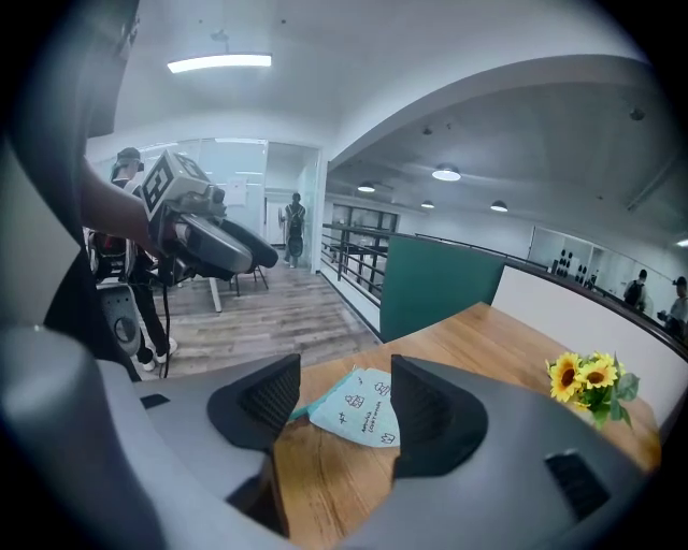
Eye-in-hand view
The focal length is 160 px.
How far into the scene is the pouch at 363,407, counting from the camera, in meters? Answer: Around 0.20 m
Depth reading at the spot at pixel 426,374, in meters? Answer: Around 0.06 m
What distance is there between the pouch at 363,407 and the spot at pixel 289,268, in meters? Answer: Around 3.40 m
